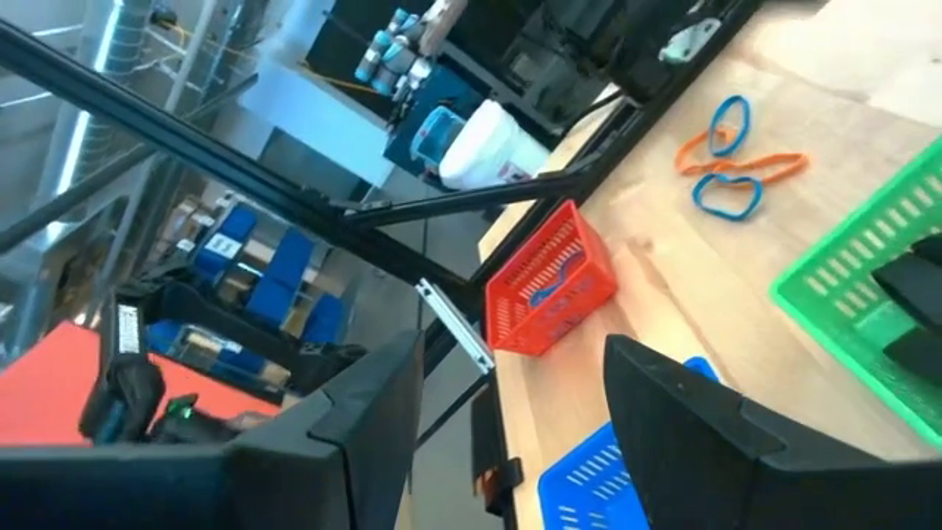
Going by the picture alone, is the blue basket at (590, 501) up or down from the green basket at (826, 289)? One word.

down

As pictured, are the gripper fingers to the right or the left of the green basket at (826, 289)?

left

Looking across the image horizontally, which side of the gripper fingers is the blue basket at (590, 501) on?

right

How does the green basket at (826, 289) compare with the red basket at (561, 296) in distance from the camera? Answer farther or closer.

closer

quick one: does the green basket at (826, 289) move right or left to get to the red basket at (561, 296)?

left

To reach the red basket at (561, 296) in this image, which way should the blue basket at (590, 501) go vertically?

up

